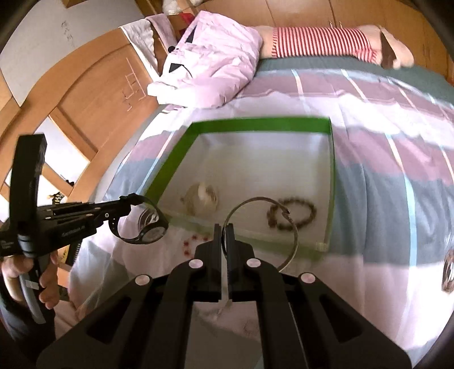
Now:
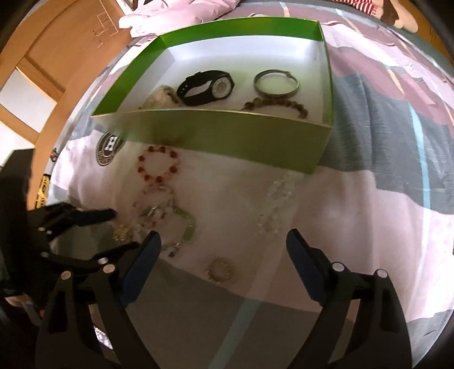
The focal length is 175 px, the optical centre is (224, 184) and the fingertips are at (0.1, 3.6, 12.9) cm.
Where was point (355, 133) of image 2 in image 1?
[353, 222]
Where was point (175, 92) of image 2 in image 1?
[213, 189]
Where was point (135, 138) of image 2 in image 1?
[177, 224]
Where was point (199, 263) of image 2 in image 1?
[237, 322]
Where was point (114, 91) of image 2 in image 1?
[157, 181]
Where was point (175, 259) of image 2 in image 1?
[219, 320]
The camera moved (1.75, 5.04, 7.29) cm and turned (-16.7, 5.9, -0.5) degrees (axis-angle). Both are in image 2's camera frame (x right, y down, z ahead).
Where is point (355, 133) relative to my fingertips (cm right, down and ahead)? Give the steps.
Same point in image 1: (353, 222)
Lens distortion: too large to triangulate
Depth by eye ~ 14.1 cm
Right of the camera ~ 13.9 cm
Down from the camera ~ -5.4 cm
From the fingertips = (right, down, depth) - fingertips = (13.9, -5.4, 14.1) - (0.1, 3.6, 12.9) = (13.8, -9.0, 1.2) cm
Between the fingers? no
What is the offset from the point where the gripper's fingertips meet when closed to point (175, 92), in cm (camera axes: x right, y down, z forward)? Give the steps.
Same point in image 1: (213, 189)
Lens distortion: too large to triangulate
Depth by eye ~ 21.2 cm
Right of the camera ~ -6.9 cm
Down from the camera ~ -12.8 cm
From the fingertips = (right, down, depth) - fingertips = (-6.9, -12.8, 21.2) - (0.1, 3.6, 12.9) = (-7.0, -16.4, 8.3) cm
Between the fingers? no
